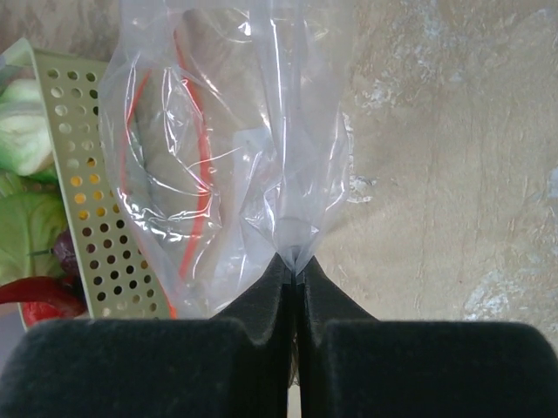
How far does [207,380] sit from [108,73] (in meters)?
0.377

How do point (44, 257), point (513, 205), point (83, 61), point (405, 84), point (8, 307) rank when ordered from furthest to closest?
point (8, 307)
point (44, 257)
point (83, 61)
point (405, 84)
point (513, 205)

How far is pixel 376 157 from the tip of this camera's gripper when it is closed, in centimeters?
10.2

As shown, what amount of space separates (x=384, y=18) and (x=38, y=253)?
1.175 ft

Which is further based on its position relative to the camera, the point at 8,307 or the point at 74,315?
the point at 8,307

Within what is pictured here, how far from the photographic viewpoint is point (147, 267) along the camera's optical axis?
0.377 m

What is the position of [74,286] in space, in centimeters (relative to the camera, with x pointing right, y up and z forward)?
(-18.9, -7.2, 35.4)

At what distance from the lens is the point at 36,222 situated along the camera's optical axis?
36.7cm

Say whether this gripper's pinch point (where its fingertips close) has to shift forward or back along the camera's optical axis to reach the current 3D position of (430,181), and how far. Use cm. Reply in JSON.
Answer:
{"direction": "forward", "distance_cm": 5.5}

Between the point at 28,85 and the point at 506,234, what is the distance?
40.4cm

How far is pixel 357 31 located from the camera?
21.6 cm

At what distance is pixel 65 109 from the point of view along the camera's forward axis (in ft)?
1.050

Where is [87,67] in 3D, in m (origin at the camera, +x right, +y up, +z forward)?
(-0.166, 0.124, 0.336)

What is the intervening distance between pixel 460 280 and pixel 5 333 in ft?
2.735

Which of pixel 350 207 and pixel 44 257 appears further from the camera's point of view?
pixel 44 257

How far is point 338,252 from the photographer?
0.831ft

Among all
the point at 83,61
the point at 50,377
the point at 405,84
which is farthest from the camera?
the point at 83,61

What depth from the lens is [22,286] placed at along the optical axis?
0.332m

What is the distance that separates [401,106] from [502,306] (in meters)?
0.121

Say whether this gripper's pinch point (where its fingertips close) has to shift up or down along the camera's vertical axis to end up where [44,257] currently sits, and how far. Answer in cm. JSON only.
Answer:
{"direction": "down", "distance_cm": 2.8}

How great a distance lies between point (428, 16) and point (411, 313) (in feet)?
0.551

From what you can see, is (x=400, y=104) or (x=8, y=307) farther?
(x=8, y=307)

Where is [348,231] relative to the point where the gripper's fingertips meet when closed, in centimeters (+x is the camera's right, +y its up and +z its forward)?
(3.9, 0.3, 9.6)

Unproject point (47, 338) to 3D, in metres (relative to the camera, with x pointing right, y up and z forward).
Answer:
(-0.021, -0.012, 0.034)

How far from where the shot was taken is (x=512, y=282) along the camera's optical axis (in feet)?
0.612

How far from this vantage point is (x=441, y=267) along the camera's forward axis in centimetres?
20.9

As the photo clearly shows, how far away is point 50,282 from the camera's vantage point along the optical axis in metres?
0.348
